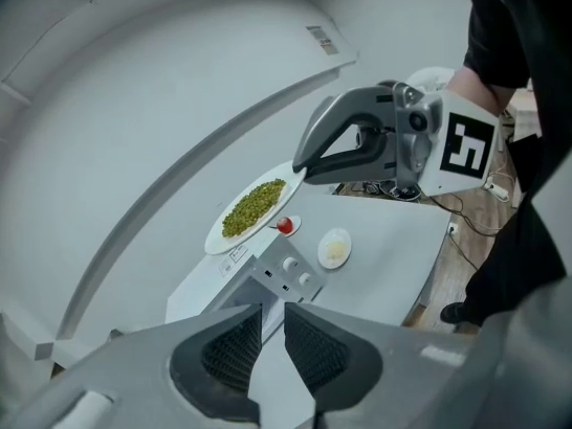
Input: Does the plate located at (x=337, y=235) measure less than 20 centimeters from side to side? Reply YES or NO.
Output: YES
